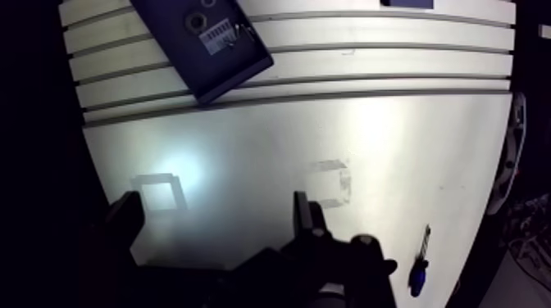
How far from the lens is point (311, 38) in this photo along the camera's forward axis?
0.436 metres

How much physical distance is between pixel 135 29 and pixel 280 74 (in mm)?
238

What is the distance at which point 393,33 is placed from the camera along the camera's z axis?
1.409 feet

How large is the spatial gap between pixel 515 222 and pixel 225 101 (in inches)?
87.18

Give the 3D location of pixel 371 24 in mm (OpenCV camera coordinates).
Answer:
(149, -209, 424)

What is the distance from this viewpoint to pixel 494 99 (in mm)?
465

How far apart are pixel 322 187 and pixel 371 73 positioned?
0.212 m

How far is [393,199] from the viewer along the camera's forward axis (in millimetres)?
561

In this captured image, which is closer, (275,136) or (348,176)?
(275,136)

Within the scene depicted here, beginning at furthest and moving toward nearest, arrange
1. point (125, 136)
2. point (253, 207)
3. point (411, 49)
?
point (253, 207) → point (125, 136) → point (411, 49)

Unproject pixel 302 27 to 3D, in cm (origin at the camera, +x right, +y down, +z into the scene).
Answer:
(4.5, -19.8, 42.8)

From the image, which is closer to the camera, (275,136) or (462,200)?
(275,136)

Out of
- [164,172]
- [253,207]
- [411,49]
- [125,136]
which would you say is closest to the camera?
[411,49]

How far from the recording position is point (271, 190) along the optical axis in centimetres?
54.4

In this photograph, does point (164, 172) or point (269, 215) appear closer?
point (164, 172)

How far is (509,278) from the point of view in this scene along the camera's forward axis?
5.870 feet

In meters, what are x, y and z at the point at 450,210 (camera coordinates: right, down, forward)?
(0.374, 0.100, 0.579)

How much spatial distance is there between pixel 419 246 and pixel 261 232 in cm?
35.2

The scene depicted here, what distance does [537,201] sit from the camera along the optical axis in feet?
5.527

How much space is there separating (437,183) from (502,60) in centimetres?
27.2

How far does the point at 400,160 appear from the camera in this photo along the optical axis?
52.3 cm

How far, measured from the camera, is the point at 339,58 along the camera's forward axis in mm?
450

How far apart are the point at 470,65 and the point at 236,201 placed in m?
0.483
